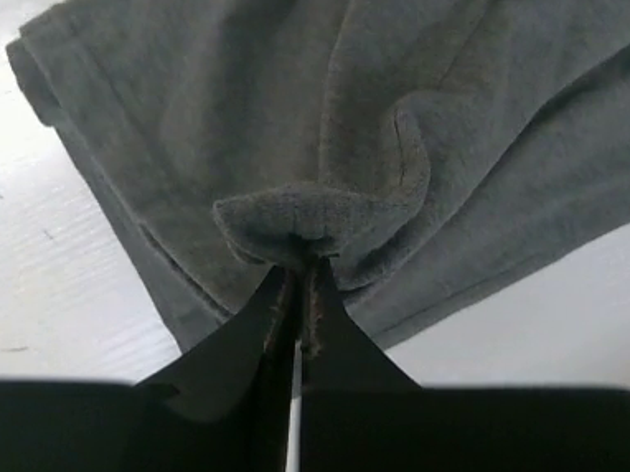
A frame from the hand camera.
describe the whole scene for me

A piece of dark grey cloth is spread over a white surface, with some folds and wrinkles in it. Black gripper fingers come in from the bottom edge and their tips meet at a bunched-up fold in the cloth. The cloth runs out of frame at the top and right.

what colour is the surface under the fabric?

White or off-white

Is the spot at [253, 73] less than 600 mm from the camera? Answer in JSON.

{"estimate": true}

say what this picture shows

A dark gripper is pinching a fold of grey fabric that's lying on a pale surface.

